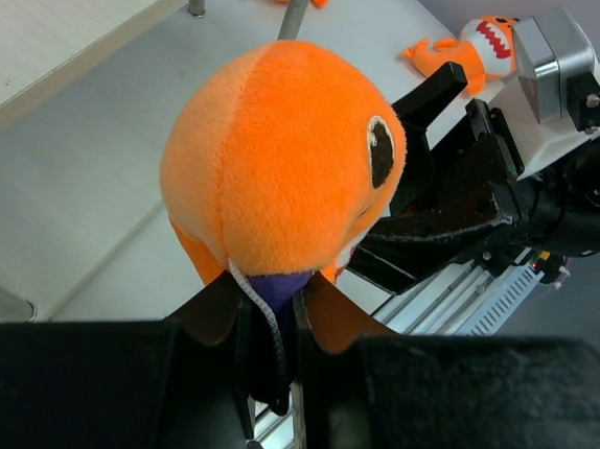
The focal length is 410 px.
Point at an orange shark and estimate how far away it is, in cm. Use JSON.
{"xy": [482, 48], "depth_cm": 72.6}
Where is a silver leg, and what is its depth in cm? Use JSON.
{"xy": [297, 8], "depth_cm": 49.9}
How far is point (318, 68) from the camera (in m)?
0.12
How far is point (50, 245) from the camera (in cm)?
44.3
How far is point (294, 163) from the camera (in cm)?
10.4
